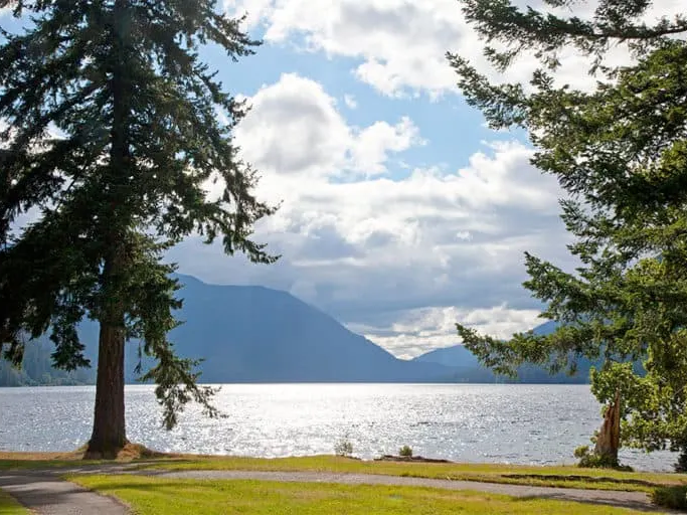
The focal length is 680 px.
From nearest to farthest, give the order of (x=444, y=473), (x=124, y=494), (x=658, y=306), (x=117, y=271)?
1. (x=658, y=306)
2. (x=124, y=494)
3. (x=444, y=473)
4. (x=117, y=271)

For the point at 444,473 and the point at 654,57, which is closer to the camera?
the point at 654,57

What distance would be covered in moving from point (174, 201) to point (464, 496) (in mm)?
16605

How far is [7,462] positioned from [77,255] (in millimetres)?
7914

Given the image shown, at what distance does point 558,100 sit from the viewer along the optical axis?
14752mm

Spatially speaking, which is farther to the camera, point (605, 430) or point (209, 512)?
point (605, 430)

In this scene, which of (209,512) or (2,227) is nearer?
(209,512)

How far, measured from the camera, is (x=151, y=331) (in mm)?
26266

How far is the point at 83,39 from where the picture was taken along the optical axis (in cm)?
2720

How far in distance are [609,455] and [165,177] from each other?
72.3 feet

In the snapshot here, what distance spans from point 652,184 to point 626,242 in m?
3.43

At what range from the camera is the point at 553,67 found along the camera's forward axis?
1560 cm

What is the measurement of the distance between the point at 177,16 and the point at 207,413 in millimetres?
17634

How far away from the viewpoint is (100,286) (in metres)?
26.1

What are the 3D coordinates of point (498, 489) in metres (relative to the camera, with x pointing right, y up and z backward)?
(4.41, -6.59, -19.30)

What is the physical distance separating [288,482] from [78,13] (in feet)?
66.0

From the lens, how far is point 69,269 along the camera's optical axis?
79.8ft

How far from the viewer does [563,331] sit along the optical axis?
15.6 meters

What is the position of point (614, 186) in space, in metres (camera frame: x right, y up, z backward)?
(4.87, 1.28, -12.19)

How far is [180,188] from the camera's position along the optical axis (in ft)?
90.0

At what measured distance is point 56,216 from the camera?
2728 cm

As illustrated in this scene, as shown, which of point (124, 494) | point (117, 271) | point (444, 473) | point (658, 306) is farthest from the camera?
point (117, 271)

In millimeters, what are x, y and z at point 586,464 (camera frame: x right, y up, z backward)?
(10606, -9006, -29496)
